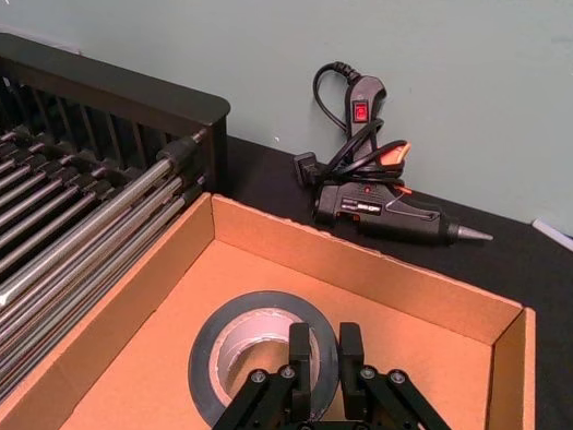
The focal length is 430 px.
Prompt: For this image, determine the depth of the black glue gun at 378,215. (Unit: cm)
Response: 29.5

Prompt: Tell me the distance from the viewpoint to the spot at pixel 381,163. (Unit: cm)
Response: 29.1

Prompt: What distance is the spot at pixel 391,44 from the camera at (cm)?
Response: 28.2

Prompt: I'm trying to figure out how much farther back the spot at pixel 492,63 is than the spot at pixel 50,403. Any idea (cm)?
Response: 6.5

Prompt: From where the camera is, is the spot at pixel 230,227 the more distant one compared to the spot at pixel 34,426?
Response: yes

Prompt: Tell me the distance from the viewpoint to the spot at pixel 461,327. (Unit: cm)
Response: 24.7

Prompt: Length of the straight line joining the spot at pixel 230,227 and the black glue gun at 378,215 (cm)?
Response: 10.1

